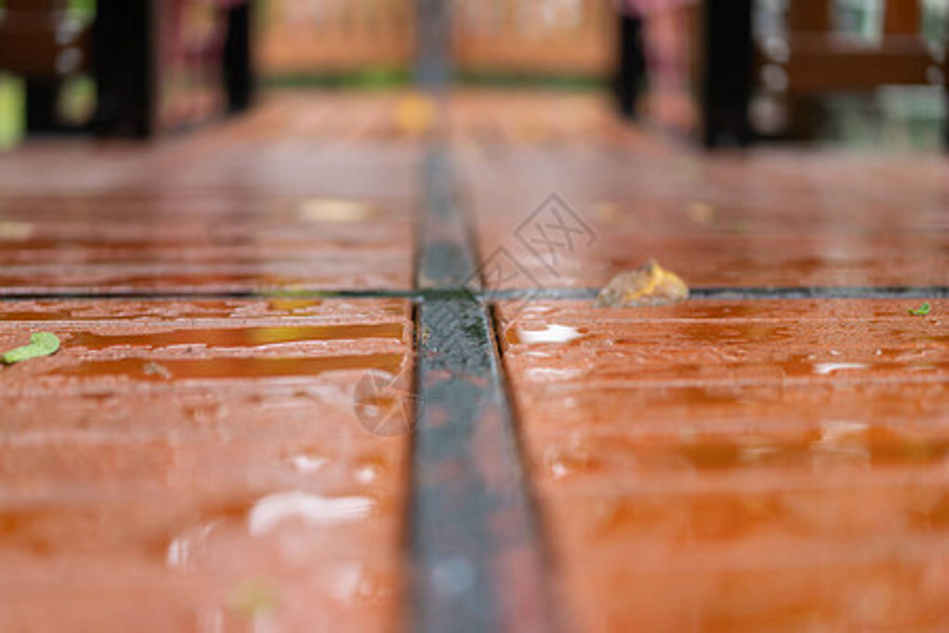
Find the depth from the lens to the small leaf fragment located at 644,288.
Roughly 58.8 centimetres.
